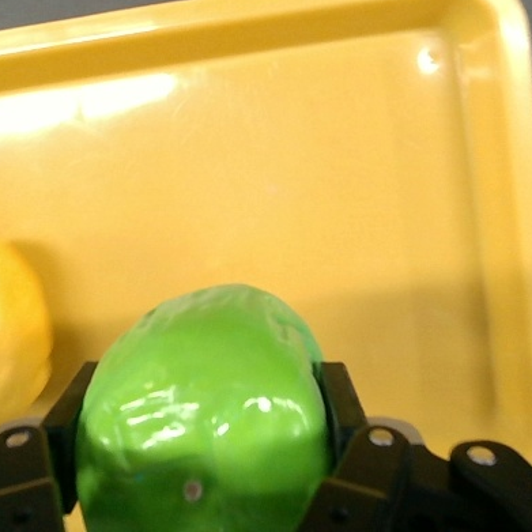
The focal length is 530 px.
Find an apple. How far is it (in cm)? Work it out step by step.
Position in the image: (203, 417)
Opposite edges: (82, 408), (325, 408)
Size in pixels = 325 - 82 = 243 px
True size ≈ 5.9 cm
Depth = focal length · true size / size in pixels = 530 · 5.9 / 243 = 12.9 cm
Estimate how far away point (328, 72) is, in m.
0.275
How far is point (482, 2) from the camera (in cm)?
24.7
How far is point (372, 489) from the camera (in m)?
0.090
